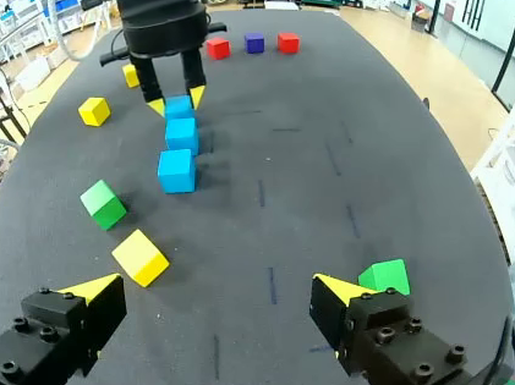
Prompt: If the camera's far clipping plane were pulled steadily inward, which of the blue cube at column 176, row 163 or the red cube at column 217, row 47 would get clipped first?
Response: the red cube

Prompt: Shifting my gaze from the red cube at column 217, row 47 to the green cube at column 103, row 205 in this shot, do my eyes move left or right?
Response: left

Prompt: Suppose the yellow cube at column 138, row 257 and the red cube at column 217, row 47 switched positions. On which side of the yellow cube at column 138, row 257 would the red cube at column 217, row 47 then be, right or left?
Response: left

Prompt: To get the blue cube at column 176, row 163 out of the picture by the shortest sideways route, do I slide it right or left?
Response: left

